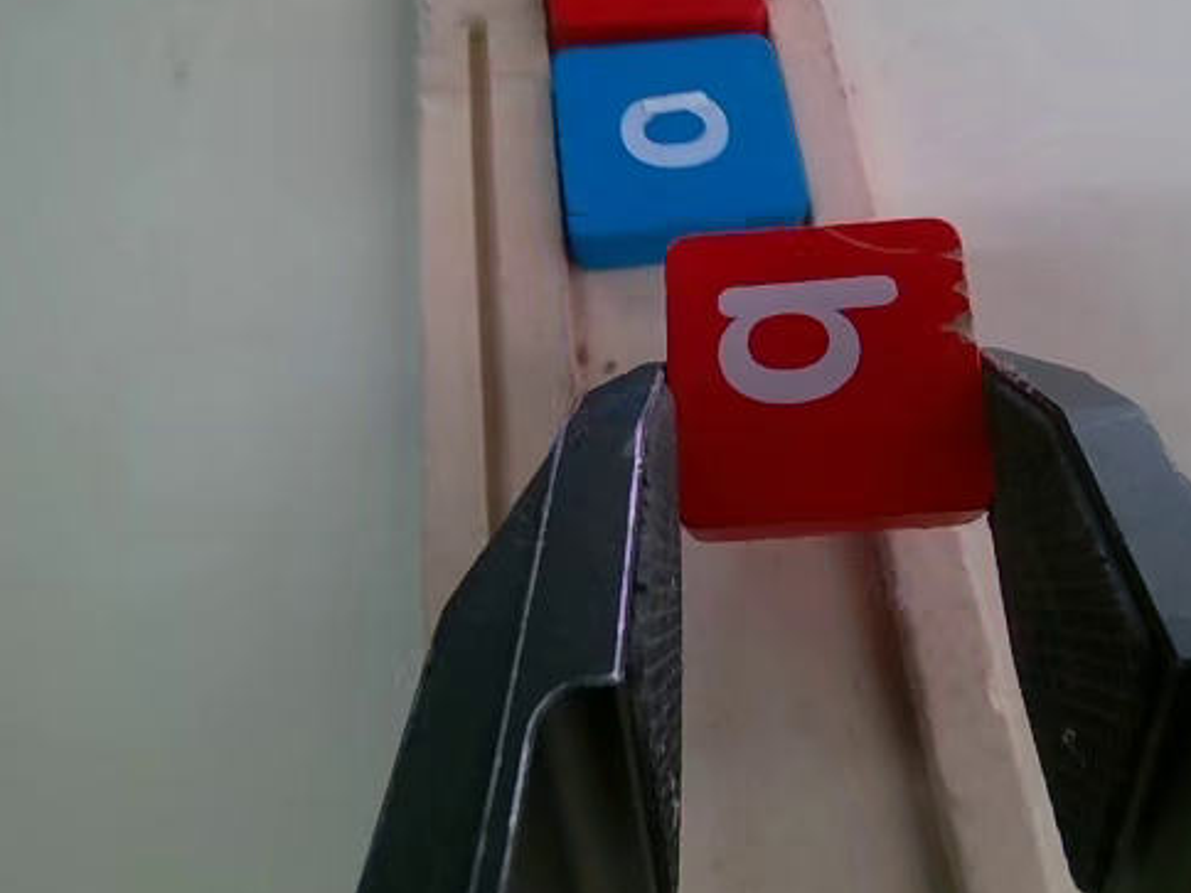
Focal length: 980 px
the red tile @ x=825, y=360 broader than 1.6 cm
yep

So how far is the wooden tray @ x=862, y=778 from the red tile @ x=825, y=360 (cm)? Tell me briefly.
It's about 4 cm.

